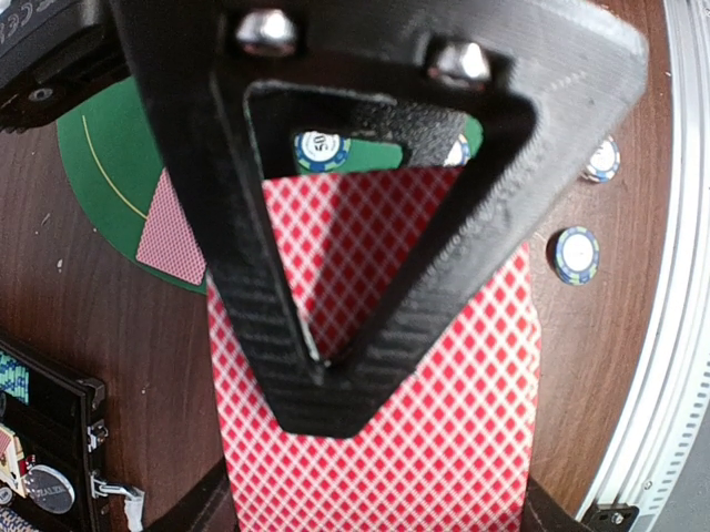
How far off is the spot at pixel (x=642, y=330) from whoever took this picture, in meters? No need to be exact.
0.26 meters
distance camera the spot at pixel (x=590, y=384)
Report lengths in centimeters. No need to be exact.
26 centimeters
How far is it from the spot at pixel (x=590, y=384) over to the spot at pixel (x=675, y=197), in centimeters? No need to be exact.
19 centimeters
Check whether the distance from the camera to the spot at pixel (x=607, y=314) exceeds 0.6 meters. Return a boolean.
false
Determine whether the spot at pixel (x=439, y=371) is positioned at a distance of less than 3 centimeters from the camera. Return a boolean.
false
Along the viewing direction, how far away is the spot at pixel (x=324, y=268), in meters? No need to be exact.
0.07 meters
